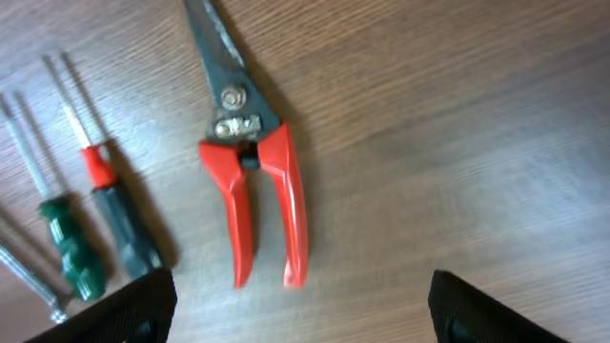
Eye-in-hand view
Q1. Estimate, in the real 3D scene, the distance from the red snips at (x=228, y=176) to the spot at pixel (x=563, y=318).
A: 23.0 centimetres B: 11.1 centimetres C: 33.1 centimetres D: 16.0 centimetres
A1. A: 23.0 centimetres

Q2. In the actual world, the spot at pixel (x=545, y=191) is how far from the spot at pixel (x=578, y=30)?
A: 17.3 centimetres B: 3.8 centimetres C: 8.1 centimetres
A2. C: 8.1 centimetres

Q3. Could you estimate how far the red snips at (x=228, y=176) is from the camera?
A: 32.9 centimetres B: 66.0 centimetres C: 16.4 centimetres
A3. C: 16.4 centimetres

